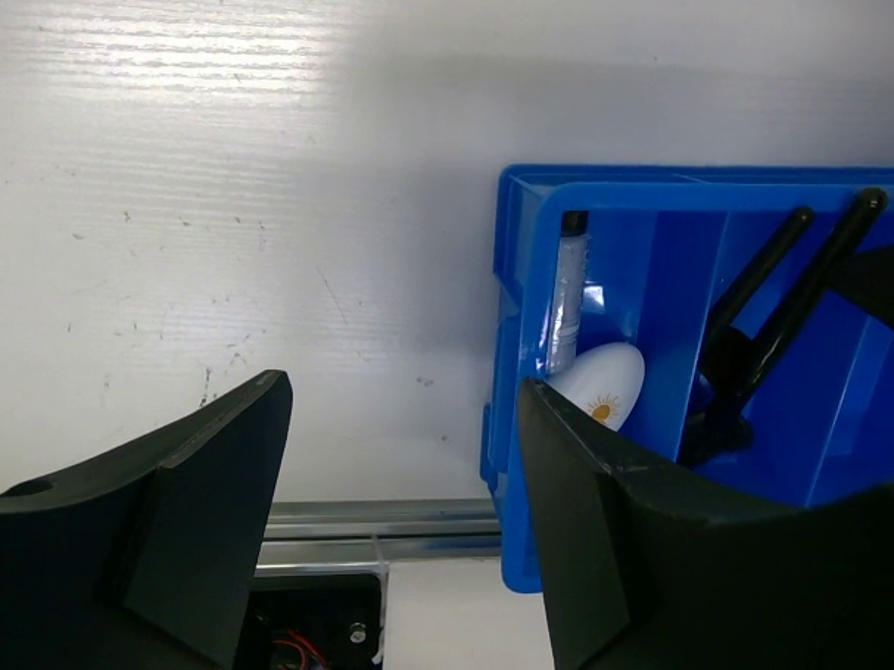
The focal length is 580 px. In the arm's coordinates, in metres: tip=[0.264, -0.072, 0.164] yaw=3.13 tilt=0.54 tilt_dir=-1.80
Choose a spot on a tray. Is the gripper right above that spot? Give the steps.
Tray: pixel (520, 333)
Going straight down, the gripper lands at: (373, 249)
Gap right in the image ~ 0.054 m
Gap up in the image ~ -0.016 m
Image right, in the arm's axes = (cos(yaw), sin(yaw)) = (cos(3.13), sin(3.13)) = (-1.000, 0.012)
Image up, in the arm's axes = (-sin(yaw), cos(yaw)) = (-0.012, -1.000)
Move = gap right * image right + gap up * image up = 0.054 * (-1.000, 0.012) + (-0.016) * (-0.012, -1.000) = (-0.054, 0.017) m
Goal = tip + move = (0.264, -0.072) + (-0.054, 0.017) = (0.210, -0.055) m
Distance to move = sqrt((-0.054)**2 + 0.017**2) = 0.057 m
Lined up (within 0.02 m)? 0.057 >= 0.02, so no
